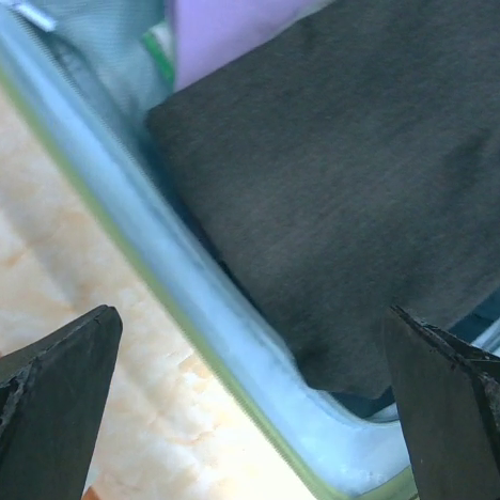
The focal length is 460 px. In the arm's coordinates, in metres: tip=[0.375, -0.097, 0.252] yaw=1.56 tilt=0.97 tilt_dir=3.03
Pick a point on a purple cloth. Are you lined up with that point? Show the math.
Purple cloth: at (220, 27)
Spot straight below the gripper: (215, 308)
Offset right in the picture: about 0.002 m
Offset up in the picture: about 0.190 m
Picture right, in the arm's axes = (cos(yaw), sin(yaw)) = (cos(1.56), sin(1.56)) = (0.011, 1.000)
Picture up, in the arm's axes = (-sin(yaw), cos(yaw)) = (-1.000, 0.011)
Move = offset right * picture right + offset up * picture up = 0.002 * (0.011, 1.000) + 0.190 * (-1.000, 0.011) = (-0.190, 0.004) m
Goal = tip + move = (0.375, -0.097) + (-0.190, 0.004) = (0.185, -0.093) m
Distance to move = sqrt((-0.190)^2 + 0.004^2) = 0.190 m
Lined up (within 0.02 m)? 0.190 >= 0.02, so no
